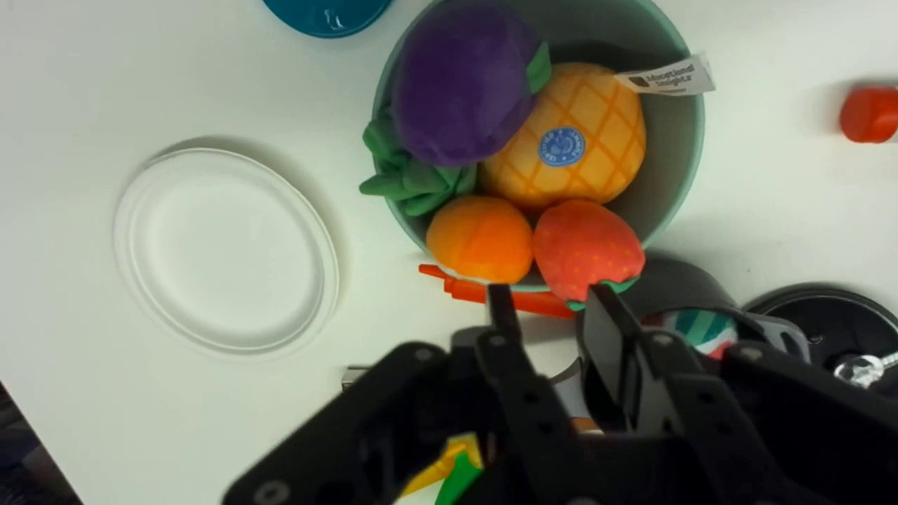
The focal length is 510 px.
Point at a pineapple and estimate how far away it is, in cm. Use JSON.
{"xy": [592, 129], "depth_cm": 26.1}
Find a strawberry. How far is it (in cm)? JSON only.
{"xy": [586, 245], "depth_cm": 24.6}
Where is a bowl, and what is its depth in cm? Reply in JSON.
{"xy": [674, 140], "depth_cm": 26.9}
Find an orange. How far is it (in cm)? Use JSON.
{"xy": [478, 238], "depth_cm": 25.9}
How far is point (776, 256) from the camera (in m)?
0.359
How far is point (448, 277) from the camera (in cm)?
36.5
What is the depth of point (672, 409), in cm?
9.6
